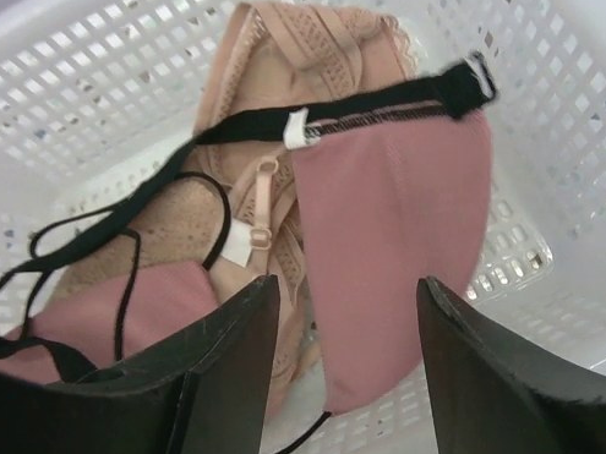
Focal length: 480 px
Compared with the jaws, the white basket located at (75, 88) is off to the left.
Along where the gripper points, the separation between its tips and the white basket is 16 cm.
